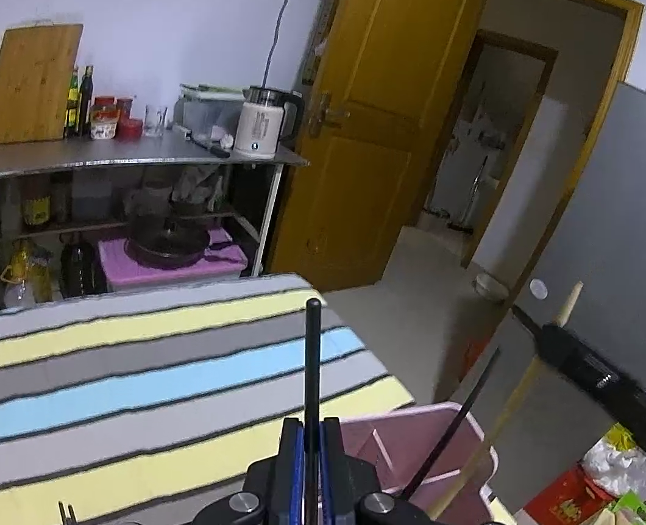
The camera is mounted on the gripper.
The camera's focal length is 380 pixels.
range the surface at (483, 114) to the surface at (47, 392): 403 centimeters
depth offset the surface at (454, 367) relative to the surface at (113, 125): 62 centimeters
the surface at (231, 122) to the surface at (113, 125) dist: 44 centimeters
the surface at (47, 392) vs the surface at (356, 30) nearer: The surface at (47, 392)
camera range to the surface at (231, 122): 129 centimeters
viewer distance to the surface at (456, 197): 374 centimeters
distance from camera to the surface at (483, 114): 341 centimeters
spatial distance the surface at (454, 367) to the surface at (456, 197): 245 centimeters
